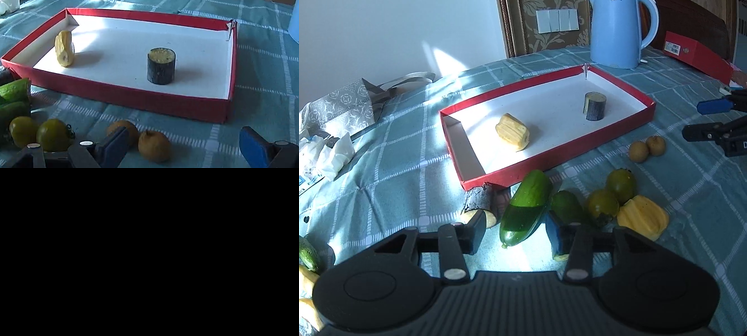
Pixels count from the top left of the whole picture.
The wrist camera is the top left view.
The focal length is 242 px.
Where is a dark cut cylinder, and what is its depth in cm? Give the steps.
Location: (161, 65)
Opposite edges: (161, 48), (161, 84)
Size in pixels = 84 − 48 = 36 px
Actual size ≈ 4.6 cm
Distance = focal length × actual size ÷ size in pixels = 242 × 4.6 ÷ 36 = 30.9 cm
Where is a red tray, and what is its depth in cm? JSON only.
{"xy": [135, 95], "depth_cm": 24.9}
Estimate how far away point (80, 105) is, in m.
0.26
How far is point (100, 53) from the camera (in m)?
0.35
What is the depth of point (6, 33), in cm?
39.4
